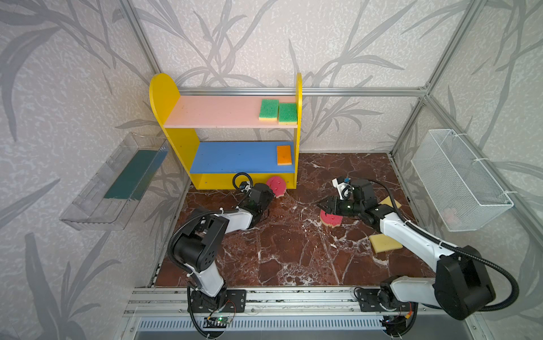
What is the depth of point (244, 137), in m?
1.204
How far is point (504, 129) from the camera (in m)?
0.655
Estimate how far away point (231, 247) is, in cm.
88.3
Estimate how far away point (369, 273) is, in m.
0.819
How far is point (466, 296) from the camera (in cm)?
41.9
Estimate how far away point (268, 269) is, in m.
0.828
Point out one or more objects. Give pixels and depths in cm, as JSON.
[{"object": "white wire mesh basket", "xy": [470, 200], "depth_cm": 62.4}, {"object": "pink object in basket", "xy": [451, 217], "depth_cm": 74.2}]
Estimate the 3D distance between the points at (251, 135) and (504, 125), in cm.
103.5
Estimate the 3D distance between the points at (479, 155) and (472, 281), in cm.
48.0
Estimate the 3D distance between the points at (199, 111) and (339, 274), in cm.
83.9
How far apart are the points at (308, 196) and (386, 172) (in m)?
0.473
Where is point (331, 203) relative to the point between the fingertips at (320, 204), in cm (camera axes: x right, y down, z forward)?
2.6, -1.8, -8.5
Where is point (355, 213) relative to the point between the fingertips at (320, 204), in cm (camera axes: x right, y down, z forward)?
9.7, 0.8, -12.9
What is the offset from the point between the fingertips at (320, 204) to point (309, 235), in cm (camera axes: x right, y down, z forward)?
-3.8, 14.7, 7.1
